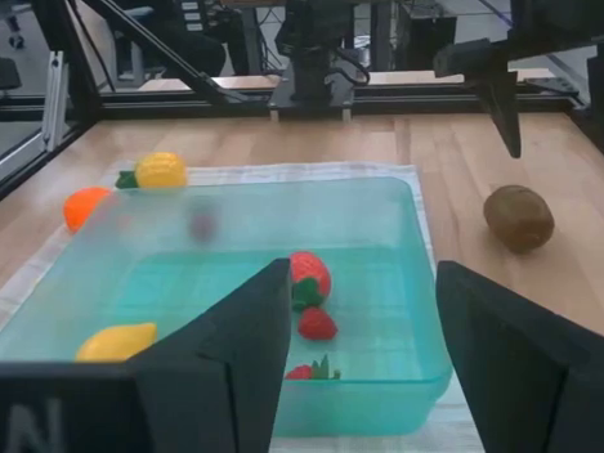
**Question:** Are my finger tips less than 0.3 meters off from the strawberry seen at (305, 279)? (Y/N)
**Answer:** Y.

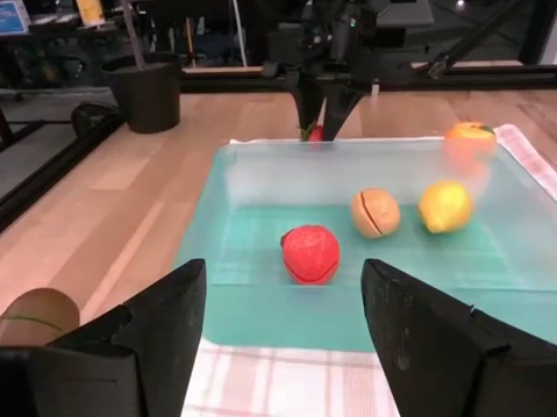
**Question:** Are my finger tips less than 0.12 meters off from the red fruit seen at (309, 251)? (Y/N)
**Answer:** N.

